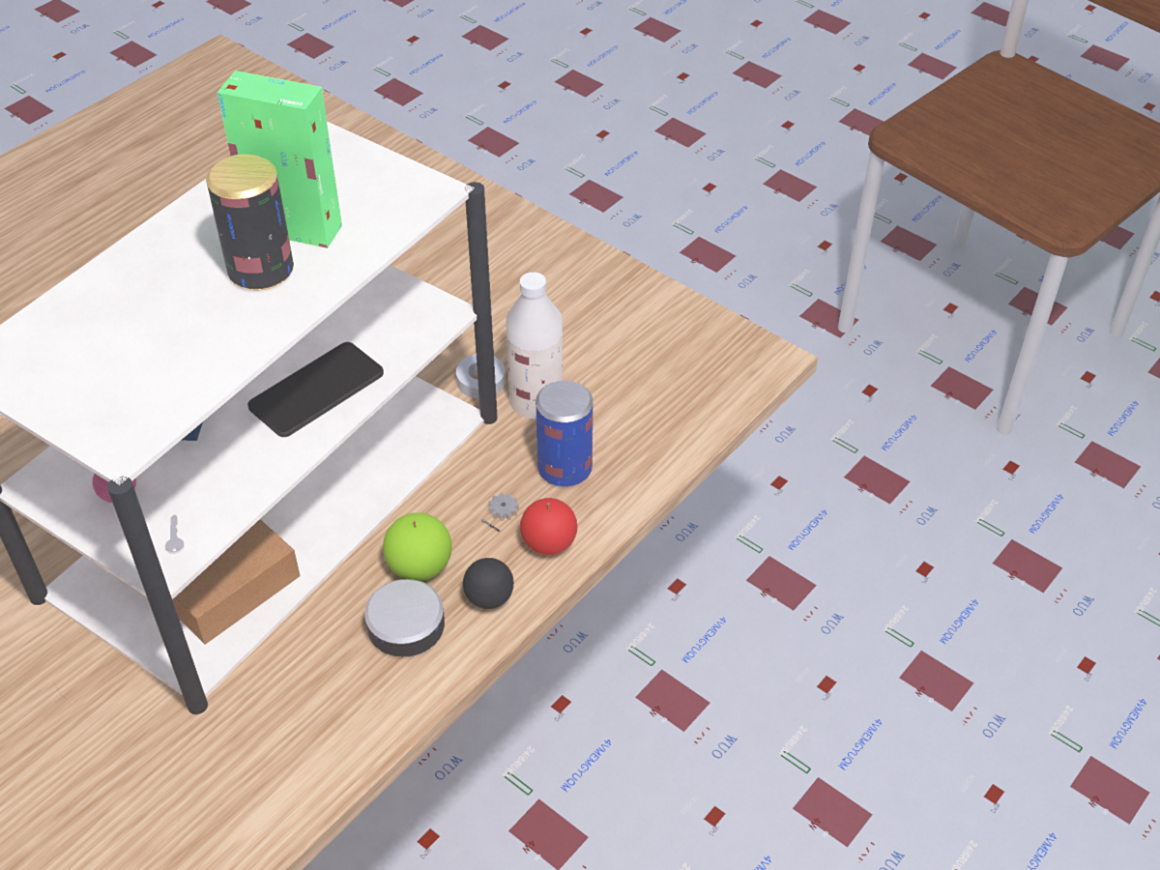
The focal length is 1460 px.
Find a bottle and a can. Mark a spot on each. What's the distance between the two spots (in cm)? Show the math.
Bottle: pixel (533, 344), depth: about 172.8 cm
Can: pixel (565, 433), depth: about 167.3 cm
Gap in the image plane: about 11.2 cm
Depth gap = 172.8 - 167.3 = 5.5 cm
Distance = sqrt(gap in the image plane^2 + depth gap^2) = sqrt(11.2^2 + 5.5^2) = 12.5 cm
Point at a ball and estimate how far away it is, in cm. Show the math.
Pixel: (488, 583)
Edges: (463, 583), (513, 583)
Size in pixels = 513 - 463 = 50 px
Physical size: about 5.5 cm
Depth = focal length * physical size / size in pixels = 1460 * 5.5 / 50 = 160.6 cm
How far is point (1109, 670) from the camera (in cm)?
236.9
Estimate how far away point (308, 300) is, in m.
1.44
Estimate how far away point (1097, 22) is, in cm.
366.3
